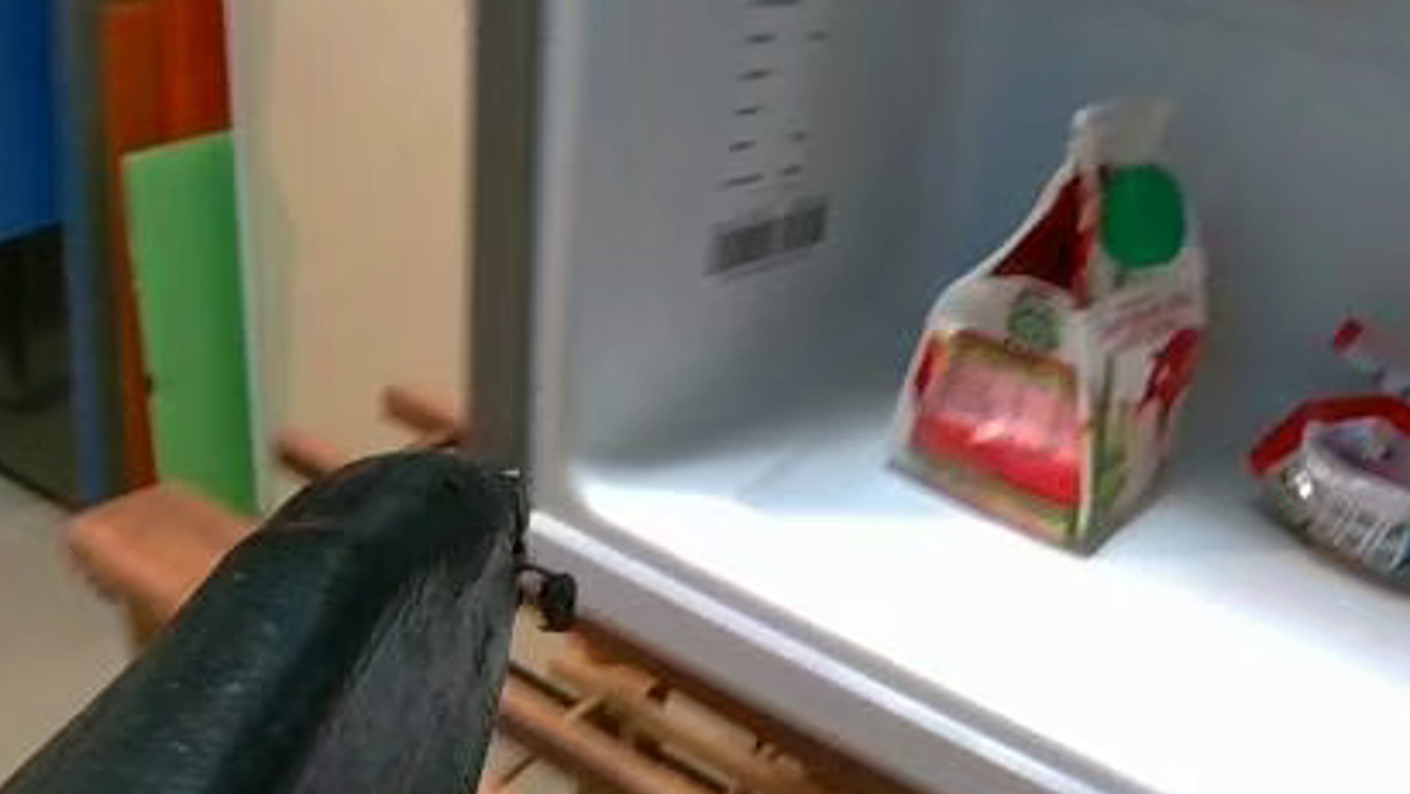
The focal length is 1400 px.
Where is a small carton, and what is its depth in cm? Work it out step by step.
Location: (1057, 352)
Endpoints: (1003, 517), (1142, 99)
Span in the image = √((1142 − 1003)² + (517 − 99)²) = 441 px
Physical span ≈ 12.2 cm
Depth = focal length × physical span / span in the image = 1400 × 12.2 / 441 = 38.7 cm
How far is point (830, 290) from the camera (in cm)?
46.1
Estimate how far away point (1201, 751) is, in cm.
33.2
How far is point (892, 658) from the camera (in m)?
0.347
